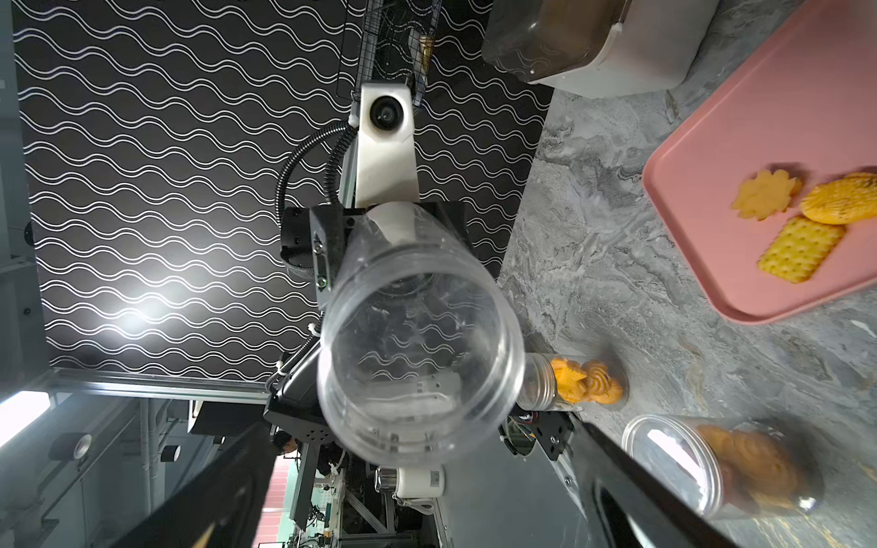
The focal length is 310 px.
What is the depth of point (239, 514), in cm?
7.5
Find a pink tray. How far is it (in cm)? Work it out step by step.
Pixel: (738, 138)
Endpoints: (760, 48), (760, 323)
Size in pixels = 323 - 48 = 275 px
Actual size ≈ 24.8 cm
Depth = focal length · actual size / size in pixels = 310 · 24.8 / 275 = 28.0 cm
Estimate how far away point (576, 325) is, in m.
0.483
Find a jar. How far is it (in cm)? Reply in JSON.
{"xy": [558, 387], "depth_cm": 39.7}
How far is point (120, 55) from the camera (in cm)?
52.7
